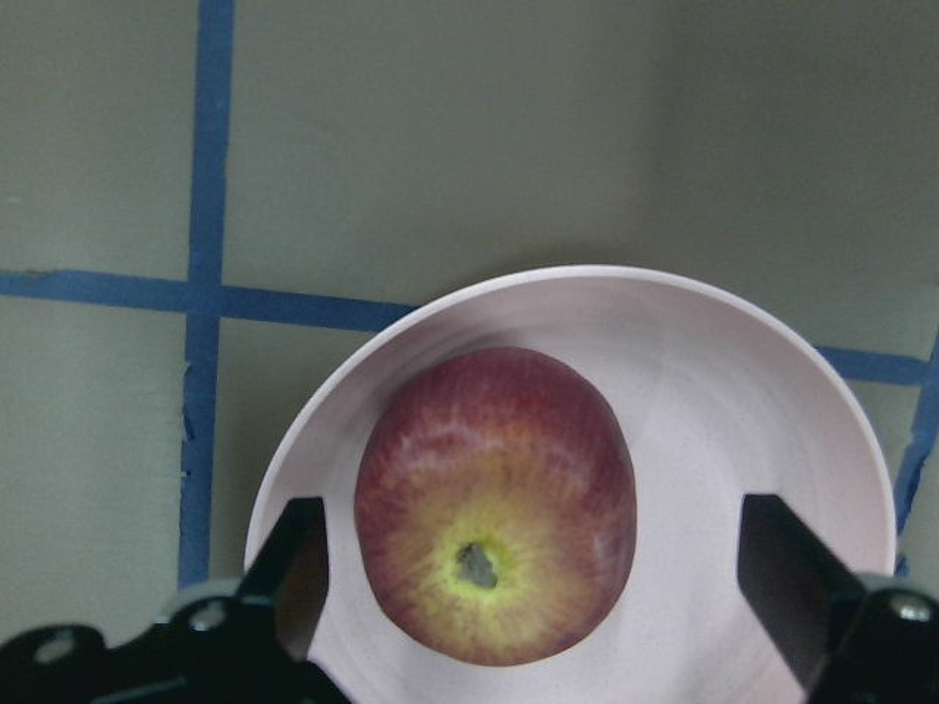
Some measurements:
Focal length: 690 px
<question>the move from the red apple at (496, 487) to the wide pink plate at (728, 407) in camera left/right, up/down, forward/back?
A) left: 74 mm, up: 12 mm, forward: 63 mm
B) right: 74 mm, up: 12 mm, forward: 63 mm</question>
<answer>B) right: 74 mm, up: 12 mm, forward: 63 mm</answer>
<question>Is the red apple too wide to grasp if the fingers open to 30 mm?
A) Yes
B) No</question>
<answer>A) Yes</answer>
